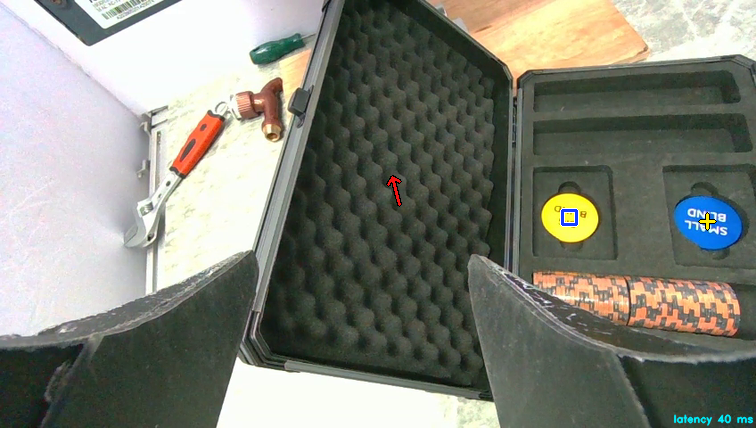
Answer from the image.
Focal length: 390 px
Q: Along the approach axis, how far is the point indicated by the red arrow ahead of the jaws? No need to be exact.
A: 13 cm
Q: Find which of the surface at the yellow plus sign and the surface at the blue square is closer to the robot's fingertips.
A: the surface at the blue square
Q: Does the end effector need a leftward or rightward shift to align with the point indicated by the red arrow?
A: right
